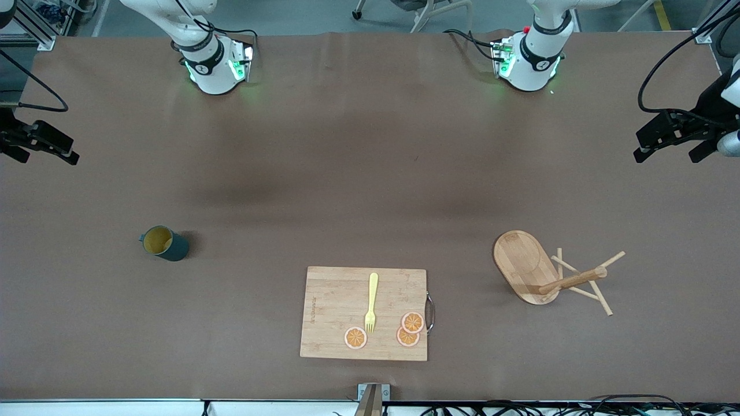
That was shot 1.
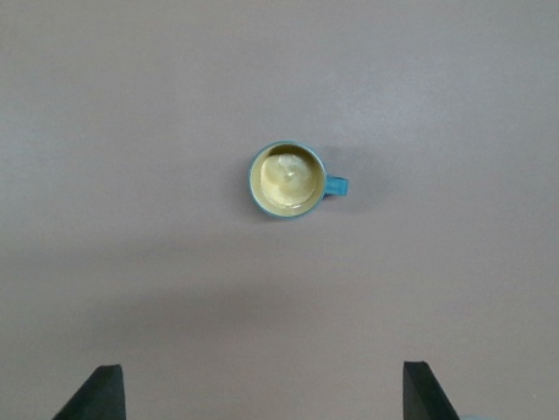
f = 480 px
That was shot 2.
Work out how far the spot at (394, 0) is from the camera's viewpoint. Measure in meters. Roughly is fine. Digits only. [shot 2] 0.57
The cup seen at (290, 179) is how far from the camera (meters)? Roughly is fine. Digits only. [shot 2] 0.57
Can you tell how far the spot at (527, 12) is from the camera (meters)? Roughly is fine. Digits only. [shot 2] 0.56
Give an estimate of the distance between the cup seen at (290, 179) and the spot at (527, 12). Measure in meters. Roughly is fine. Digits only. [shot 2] 0.36
